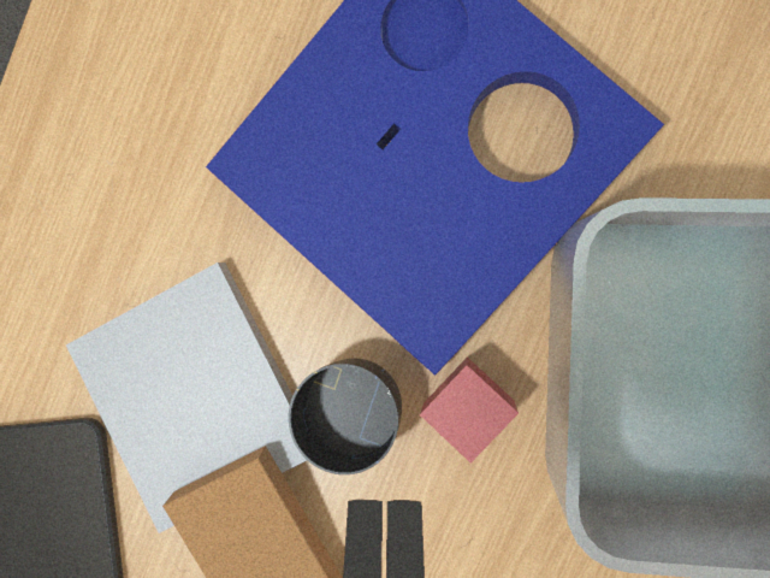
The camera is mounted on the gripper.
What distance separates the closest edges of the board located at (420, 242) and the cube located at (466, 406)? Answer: 0.6 centimeters
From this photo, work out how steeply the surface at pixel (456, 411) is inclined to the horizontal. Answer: 0 deg
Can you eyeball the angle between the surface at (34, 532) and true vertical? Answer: 90 deg
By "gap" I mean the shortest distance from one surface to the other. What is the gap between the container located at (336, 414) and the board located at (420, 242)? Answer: 1.6 centimeters
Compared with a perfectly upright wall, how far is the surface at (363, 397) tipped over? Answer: 90 deg
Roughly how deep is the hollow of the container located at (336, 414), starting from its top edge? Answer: 2.7 centimeters
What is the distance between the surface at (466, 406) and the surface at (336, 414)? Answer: 6.9 centimeters
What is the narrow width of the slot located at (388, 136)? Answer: 0.4 centimeters
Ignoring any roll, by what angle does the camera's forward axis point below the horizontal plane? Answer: 83 deg
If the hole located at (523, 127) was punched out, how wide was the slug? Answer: 5.0 centimeters
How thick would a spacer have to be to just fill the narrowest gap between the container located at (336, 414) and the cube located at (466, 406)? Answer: 0.9 centimeters
